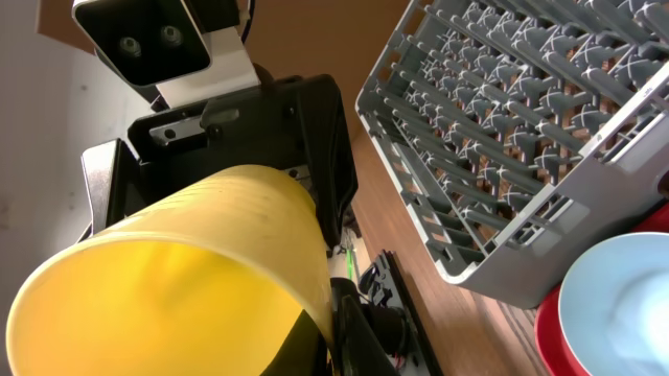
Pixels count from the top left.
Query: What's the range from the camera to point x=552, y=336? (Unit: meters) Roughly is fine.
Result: 0.32
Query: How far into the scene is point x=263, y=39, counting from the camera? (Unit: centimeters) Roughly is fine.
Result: 68
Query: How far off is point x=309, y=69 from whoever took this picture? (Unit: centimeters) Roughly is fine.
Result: 73
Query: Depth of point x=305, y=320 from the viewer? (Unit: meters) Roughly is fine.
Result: 0.08
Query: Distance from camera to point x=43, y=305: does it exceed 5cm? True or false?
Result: true
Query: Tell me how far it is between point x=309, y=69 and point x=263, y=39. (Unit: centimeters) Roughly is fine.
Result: 11
